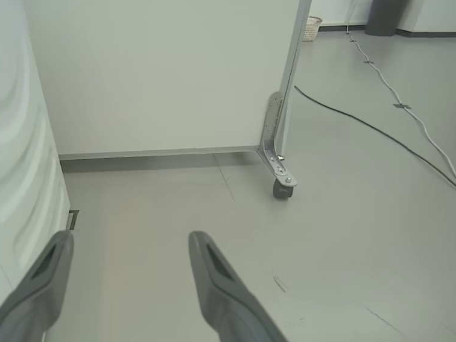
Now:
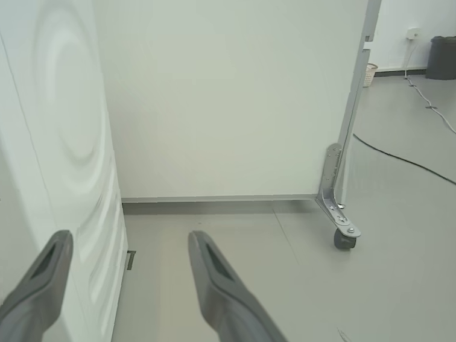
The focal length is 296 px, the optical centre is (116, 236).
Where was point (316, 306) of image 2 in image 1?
[255, 256]
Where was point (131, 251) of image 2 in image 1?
[73, 211]
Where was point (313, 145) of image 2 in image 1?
[255, 93]
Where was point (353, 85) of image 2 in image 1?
[295, 27]
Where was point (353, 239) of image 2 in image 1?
[290, 189]
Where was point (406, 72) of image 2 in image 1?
[347, 27]
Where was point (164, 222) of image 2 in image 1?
[108, 180]
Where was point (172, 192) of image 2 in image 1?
[115, 146]
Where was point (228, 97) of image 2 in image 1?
[168, 38]
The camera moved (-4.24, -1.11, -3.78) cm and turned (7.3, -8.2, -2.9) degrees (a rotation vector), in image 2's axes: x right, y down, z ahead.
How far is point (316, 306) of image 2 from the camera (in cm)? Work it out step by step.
In image 1: (255, 256)
Lens distortion: too large to triangulate
Depth by eye ≈ 63.1 cm
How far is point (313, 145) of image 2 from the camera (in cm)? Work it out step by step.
In image 1: (255, 93)
Lens distortion: too large to triangulate
Depth by eye ≈ 77.5 cm
